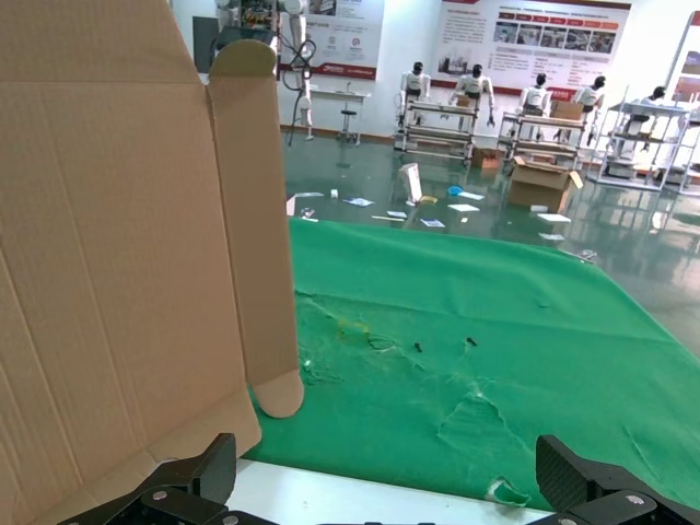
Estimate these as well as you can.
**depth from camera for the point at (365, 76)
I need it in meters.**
approx. 6.372 m

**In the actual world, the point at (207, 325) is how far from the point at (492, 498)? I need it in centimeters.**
approx. 23.5 cm

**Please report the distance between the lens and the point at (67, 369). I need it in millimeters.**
approx. 229 mm

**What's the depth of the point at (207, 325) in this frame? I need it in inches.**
approx. 11.4 in

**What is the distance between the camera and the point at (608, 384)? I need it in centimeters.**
approx. 44.3 cm

